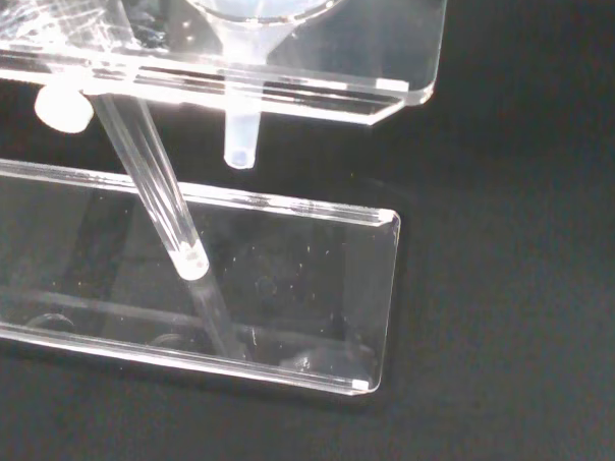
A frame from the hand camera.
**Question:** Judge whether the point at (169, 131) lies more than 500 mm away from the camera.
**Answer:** nope

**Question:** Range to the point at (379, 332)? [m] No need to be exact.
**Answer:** about 0.29 m

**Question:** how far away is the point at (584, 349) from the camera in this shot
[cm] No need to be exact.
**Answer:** about 28 cm

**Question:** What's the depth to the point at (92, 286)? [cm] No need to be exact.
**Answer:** about 31 cm

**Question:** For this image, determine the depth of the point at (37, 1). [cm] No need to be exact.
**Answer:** about 14 cm

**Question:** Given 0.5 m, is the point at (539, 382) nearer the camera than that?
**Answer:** yep

